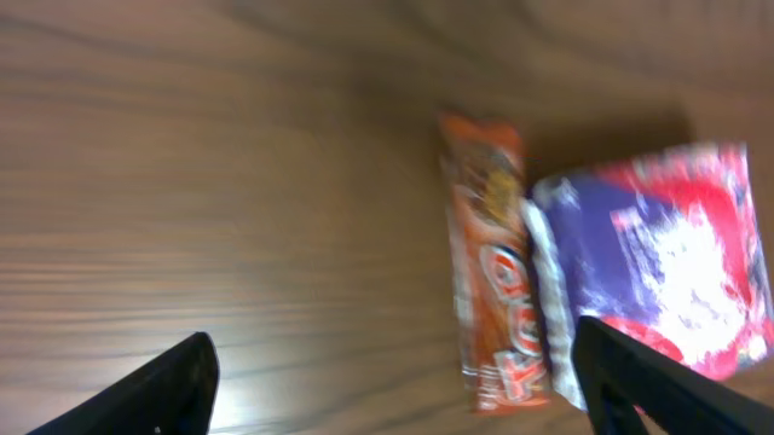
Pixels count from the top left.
Input: How far off are the gripper fingertips from the orange-red snack bar located at 494,261? (Unit: cm)
Output: 14.5 centimeters
